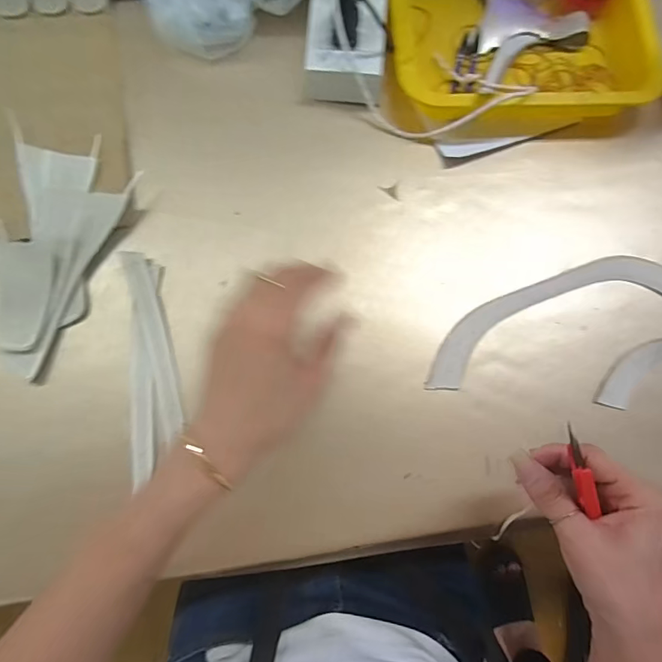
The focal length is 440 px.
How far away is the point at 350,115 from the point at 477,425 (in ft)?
1.016

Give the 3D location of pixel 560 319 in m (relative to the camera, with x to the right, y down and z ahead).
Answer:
(0.211, -0.010, 0.381)

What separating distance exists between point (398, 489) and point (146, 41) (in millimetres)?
472

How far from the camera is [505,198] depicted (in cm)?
41.0

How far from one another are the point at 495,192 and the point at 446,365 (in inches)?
6.99

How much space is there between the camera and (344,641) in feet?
1.183

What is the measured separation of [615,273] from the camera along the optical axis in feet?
1.279

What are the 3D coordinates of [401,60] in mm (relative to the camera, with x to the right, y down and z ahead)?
(65, -242, 394)

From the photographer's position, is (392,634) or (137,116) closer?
(392,634)

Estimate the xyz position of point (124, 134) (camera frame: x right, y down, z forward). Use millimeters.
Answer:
(-185, -178, 425)

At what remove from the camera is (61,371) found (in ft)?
1.260

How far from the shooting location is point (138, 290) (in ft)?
1.284

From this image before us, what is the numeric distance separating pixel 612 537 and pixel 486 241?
261 millimetres

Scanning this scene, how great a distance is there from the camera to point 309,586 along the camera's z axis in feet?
1.296

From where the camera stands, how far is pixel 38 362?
14.94 inches

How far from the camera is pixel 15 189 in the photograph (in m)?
0.409

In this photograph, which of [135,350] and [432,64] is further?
[432,64]

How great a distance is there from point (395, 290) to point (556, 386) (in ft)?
0.550

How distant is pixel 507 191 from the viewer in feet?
1.349

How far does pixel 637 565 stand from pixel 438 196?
324 millimetres

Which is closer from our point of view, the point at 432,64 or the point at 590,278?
the point at 590,278
